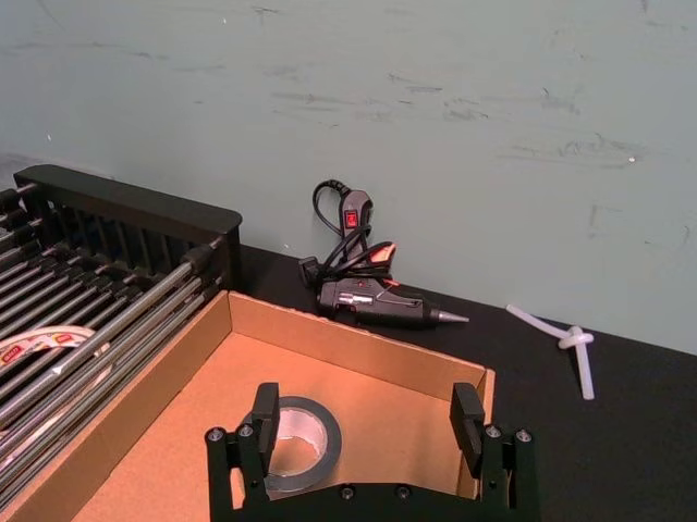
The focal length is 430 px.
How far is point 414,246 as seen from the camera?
38.6 cm

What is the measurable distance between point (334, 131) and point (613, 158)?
20.7 centimetres

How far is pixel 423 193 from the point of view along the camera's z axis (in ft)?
1.166

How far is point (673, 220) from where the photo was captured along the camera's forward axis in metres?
0.302

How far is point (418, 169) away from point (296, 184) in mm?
115

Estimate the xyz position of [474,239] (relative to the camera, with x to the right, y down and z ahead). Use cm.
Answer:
(10.4, -2.3, 36.3)

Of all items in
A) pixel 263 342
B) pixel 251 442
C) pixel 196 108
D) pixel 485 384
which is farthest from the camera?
pixel 196 108

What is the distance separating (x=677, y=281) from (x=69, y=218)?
504 millimetres

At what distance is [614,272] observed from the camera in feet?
1.106

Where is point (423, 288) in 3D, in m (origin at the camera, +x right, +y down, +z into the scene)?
(0.068, 0.020, 0.409)

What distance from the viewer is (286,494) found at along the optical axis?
218mm

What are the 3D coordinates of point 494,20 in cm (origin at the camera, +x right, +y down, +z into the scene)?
(9.3, -16.0, 27.5)

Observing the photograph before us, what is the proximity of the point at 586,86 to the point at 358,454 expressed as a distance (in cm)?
27.7

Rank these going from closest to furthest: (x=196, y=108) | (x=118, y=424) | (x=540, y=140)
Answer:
(x=118, y=424) < (x=540, y=140) < (x=196, y=108)

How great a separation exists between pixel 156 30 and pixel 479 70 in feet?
0.894

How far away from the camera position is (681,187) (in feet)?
0.948

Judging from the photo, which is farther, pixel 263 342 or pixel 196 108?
pixel 196 108

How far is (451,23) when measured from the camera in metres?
0.284

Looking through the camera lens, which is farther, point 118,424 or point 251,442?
point 118,424

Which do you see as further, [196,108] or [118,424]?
[196,108]

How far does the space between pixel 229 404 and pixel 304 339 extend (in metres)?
0.069

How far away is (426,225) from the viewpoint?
371 mm

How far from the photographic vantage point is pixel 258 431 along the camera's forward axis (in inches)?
6.17
